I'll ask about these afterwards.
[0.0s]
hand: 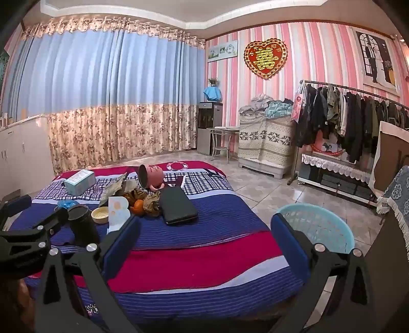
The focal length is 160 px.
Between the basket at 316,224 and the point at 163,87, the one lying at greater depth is the point at 163,87.
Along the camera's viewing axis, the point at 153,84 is 2.35 m out.
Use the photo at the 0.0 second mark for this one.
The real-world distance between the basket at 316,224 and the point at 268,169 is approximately 1.71 m.
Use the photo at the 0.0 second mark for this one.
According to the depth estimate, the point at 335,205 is 1.23 m from the camera.
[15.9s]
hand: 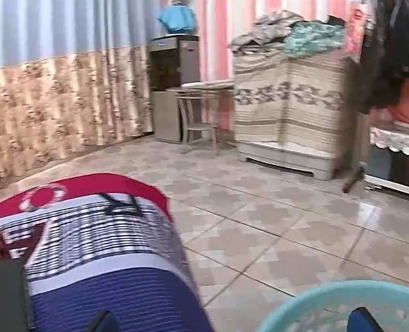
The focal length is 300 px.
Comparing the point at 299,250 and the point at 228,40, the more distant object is the point at 228,40.
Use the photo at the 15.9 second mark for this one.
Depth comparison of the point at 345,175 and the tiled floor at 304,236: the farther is the point at 345,175.
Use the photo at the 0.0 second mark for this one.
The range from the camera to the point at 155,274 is 0.20 m.
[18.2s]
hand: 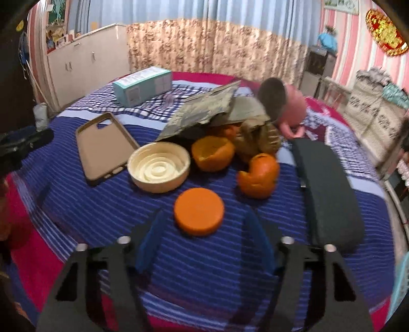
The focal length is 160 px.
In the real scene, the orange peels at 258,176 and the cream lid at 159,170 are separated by 0.10 m, point to point.
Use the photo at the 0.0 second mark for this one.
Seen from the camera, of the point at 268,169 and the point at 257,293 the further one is the point at 268,169.
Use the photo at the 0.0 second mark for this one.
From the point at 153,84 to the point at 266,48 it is 2.04 m.
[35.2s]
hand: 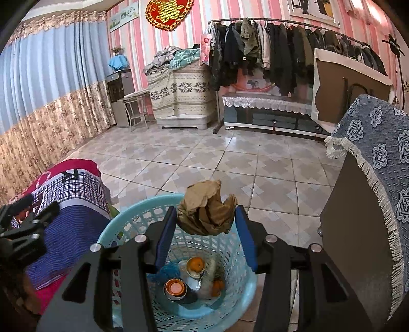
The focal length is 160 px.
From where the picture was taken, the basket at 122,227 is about 0.24 m away.
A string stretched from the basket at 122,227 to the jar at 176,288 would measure 0.18 m.
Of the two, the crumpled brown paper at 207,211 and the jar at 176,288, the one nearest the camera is the crumpled brown paper.
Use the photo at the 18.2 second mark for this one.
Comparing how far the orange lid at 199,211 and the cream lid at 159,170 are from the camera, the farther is the cream lid.
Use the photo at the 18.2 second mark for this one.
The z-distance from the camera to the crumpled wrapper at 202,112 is 0.15 m.
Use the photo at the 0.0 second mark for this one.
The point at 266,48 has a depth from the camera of 1.95 m.
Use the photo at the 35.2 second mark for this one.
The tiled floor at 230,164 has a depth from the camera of 1.23 m.
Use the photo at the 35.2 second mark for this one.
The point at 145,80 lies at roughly 2.19 m from the camera.
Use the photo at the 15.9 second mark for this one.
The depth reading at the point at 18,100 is 2.11 m.
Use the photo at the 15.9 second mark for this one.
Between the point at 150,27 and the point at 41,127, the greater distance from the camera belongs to the point at 150,27.
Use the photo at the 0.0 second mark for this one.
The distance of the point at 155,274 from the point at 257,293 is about 0.16 m.
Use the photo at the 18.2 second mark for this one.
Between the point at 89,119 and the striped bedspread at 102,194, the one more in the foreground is the striped bedspread at 102,194.
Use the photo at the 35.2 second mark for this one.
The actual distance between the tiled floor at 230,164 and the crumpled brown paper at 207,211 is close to 1.14 m.
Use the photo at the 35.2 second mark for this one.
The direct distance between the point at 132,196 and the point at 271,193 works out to 0.92 m.
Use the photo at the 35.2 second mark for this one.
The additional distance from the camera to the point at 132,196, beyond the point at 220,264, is 0.69 m.
